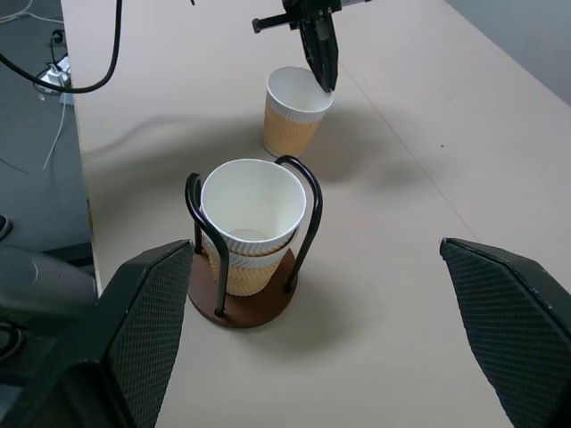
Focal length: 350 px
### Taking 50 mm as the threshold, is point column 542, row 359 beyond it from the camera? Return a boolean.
True

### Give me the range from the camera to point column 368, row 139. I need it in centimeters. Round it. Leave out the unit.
47

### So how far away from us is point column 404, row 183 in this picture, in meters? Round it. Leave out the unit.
0.44

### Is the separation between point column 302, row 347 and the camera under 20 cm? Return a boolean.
False

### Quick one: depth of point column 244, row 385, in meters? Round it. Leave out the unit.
0.28

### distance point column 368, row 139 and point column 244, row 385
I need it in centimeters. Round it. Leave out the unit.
34

